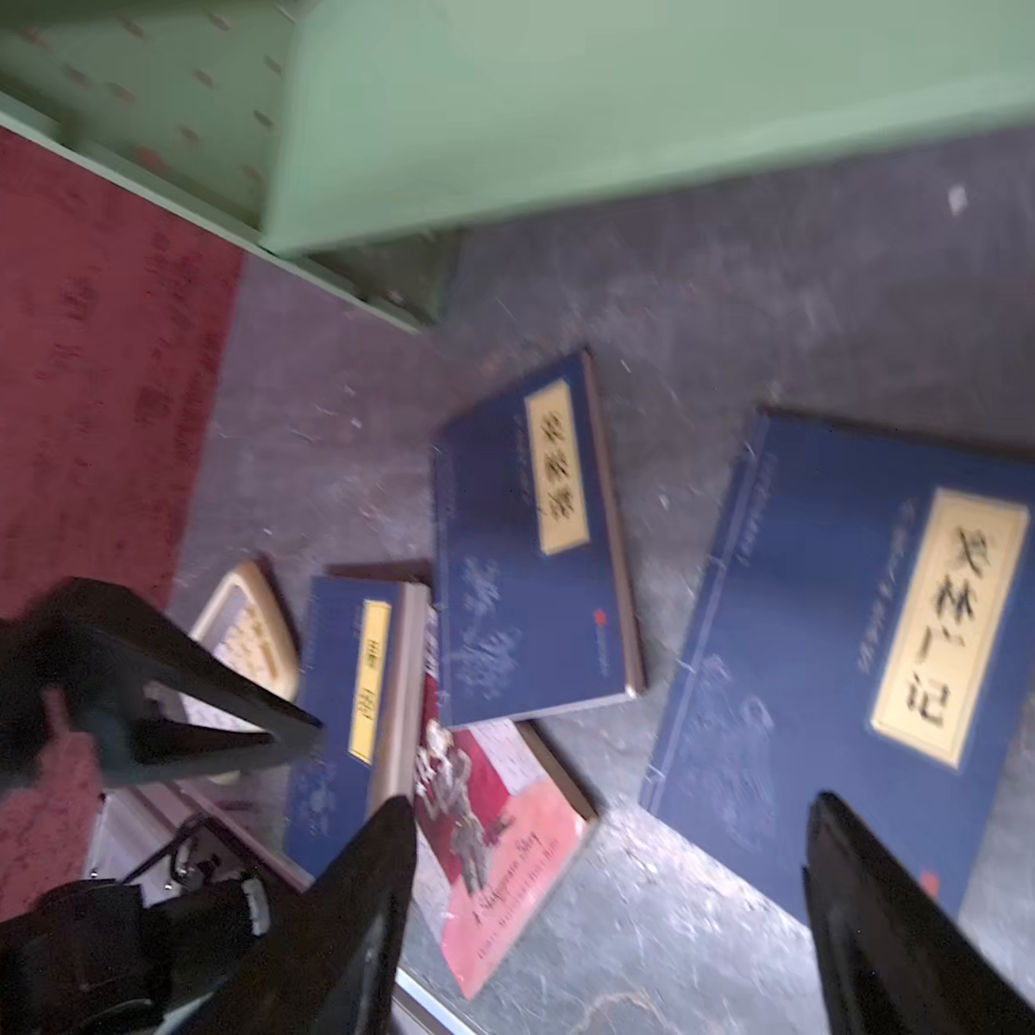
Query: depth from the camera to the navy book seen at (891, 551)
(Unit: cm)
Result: 23.7cm
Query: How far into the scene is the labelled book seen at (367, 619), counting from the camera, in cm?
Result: 38.1cm
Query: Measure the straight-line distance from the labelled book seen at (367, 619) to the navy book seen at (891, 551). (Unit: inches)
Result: 12.3in
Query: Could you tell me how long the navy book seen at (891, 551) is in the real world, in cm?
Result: 18.6cm
